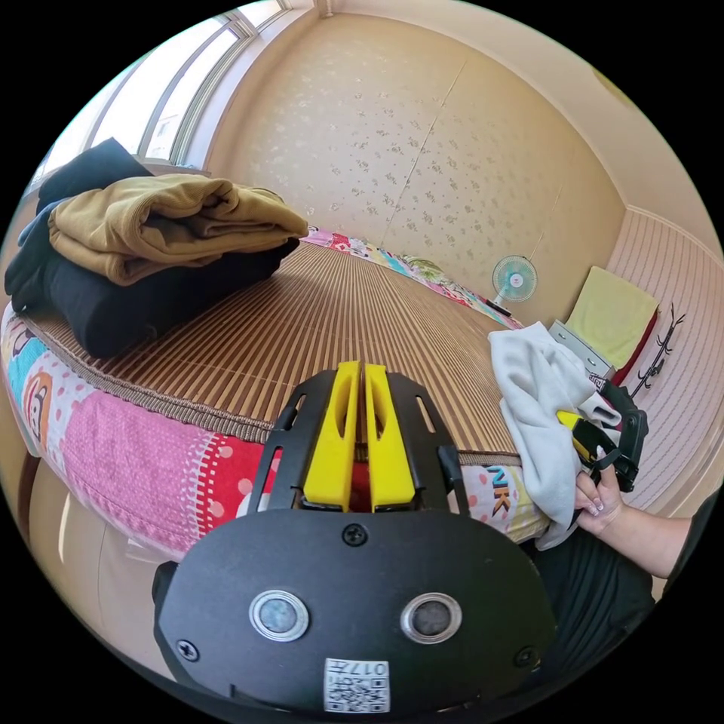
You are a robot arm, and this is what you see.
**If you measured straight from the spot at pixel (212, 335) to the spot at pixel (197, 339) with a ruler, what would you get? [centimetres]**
1.6 cm

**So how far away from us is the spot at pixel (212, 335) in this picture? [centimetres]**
17.6 cm

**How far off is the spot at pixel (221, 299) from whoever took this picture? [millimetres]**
226 mm

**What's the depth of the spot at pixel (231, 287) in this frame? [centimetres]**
23.7 cm

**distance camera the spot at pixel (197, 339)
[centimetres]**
16.5 cm

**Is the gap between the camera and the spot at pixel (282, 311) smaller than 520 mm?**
Yes

